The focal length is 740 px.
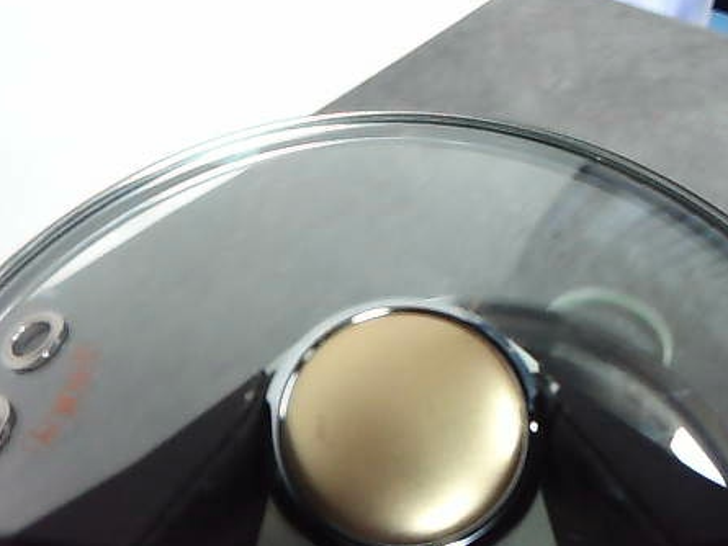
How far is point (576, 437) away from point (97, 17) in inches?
21.14

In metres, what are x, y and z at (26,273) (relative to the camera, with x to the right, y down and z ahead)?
(-0.086, 0.000, 0.197)

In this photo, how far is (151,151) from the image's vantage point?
2.097ft

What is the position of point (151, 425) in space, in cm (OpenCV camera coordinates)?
(-4.9, 3.5, 17.5)

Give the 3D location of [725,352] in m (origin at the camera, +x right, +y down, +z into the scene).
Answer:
(0.086, 0.019, 0.174)

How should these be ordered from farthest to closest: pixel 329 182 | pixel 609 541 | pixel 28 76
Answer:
pixel 28 76
pixel 329 182
pixel 609 541

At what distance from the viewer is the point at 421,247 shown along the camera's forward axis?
199 millimetres

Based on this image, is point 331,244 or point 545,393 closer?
point 545,393

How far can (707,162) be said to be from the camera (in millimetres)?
653

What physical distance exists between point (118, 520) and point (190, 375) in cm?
10.0

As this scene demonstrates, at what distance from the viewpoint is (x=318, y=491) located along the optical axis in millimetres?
103

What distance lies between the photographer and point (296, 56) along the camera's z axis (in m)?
0.709

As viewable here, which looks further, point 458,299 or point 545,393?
point 458,299

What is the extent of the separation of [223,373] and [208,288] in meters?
0.025

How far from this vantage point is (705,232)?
192 mm

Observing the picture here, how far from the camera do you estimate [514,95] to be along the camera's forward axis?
2.456 feet

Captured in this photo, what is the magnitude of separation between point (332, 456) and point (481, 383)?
0.079ft

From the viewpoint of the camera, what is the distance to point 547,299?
18.8 cm

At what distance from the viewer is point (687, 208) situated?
0.195 m

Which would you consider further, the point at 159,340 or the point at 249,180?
the point at 249,180

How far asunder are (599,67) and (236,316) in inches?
26.83

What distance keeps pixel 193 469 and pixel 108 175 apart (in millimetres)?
568

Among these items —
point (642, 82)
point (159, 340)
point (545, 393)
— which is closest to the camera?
point (545, 393)
